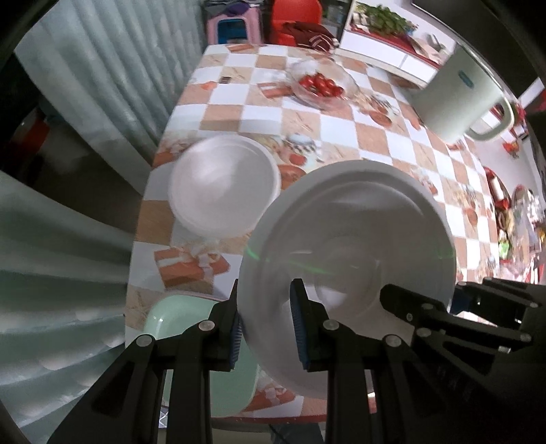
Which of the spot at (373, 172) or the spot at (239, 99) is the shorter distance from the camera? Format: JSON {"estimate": "spot at (373, 172)"}
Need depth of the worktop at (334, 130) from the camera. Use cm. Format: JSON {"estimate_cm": 30.5}
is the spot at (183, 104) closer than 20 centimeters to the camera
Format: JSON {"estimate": false}
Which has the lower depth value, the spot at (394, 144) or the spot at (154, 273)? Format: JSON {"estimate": "spot at (154, 273)"}
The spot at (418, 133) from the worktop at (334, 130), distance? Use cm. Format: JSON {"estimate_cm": 21.3}
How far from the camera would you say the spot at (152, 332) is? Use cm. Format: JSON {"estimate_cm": 20.4}
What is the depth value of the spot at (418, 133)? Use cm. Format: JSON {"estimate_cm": 32.3}
